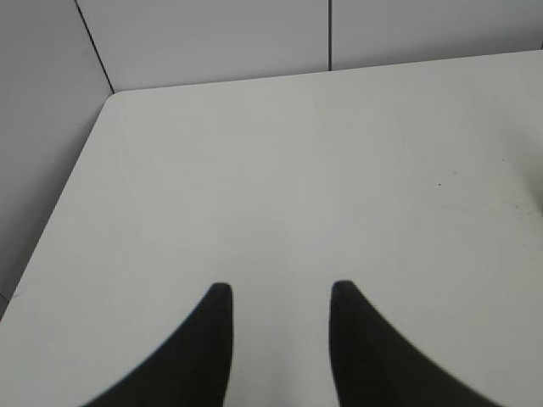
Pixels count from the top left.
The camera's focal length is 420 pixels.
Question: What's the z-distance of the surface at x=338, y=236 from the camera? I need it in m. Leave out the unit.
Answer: 0.49

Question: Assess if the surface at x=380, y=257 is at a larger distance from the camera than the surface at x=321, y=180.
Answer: Nope

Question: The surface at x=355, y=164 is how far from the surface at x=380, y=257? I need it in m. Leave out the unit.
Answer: 0.16

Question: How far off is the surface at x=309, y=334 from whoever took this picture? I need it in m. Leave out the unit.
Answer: 0.41

